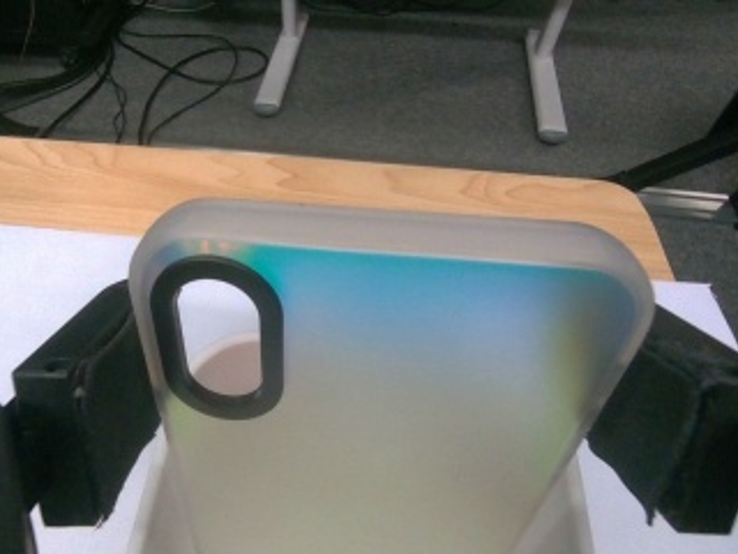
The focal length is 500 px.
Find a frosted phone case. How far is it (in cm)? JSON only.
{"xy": [423, 382], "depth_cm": 7.0}
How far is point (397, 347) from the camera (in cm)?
6.7
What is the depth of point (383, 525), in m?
0.09
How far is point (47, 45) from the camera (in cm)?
137.6
